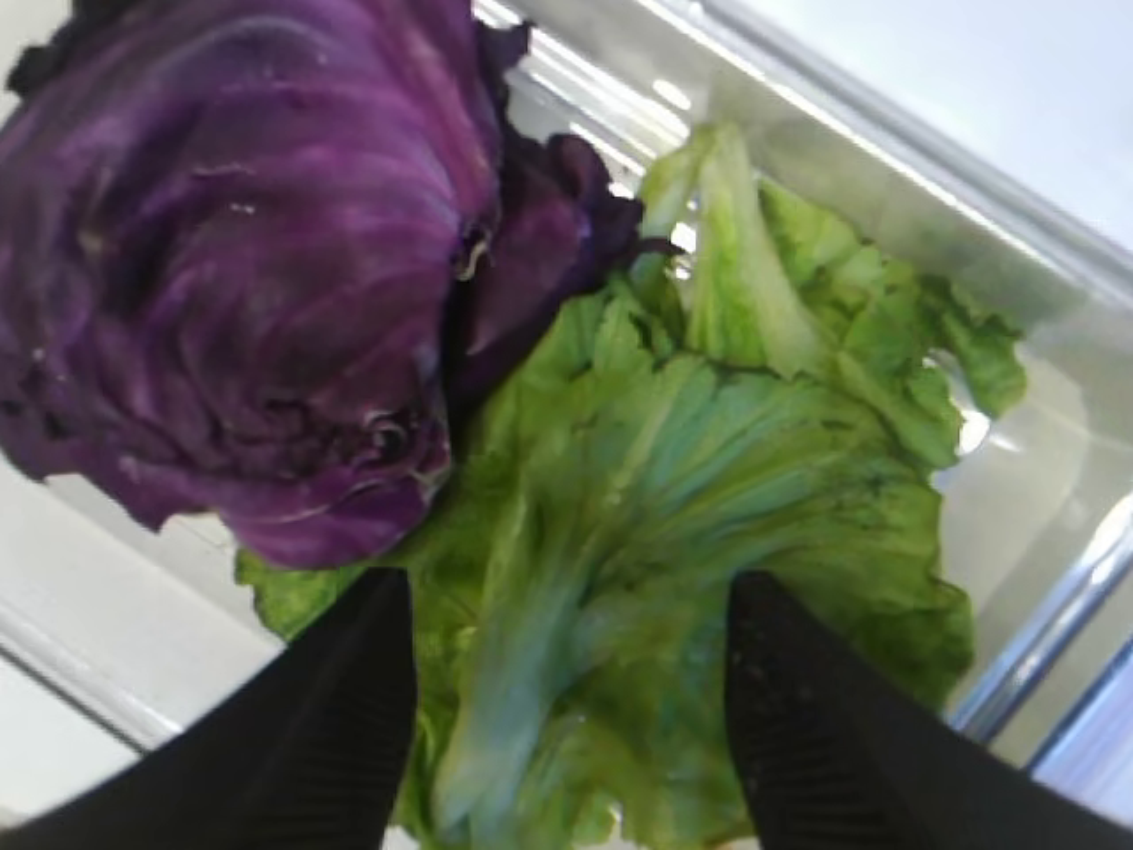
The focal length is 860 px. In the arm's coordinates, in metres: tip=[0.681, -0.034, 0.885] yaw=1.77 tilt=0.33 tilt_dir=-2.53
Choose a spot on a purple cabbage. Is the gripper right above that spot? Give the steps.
Purple cabbage: pixel (285, 239)
Where the gripper would land: (586, 591)
Error right in the image: about -0.047 m
Error up in the image: about 0.055 m
Image right, in the arm's axes = (cos(yaw), sin(yaw)) = (cos(1.77), sin(1.77)) = (-0.198, 0.980)
Image up, in the arm's axes = (-sin(yaw), cos(yaw)) = (-0.980, -0.198)
Move = error right * image right + error up * image up = -0.047 * (-0.198, 0.980) + 0.055 * (-0.980, -0.198) = (-0.045, -0.057) m
New position = tip + move = (0.681, -0.034) + (-0.045, -0.057) = (0.636, -0.091) m
Distance to move = sqrt((-0.045)^2 + (-0.057)^2) = 0.073 m
Lined up (within 0.02 m)? 0.073 >= 0.02, so no
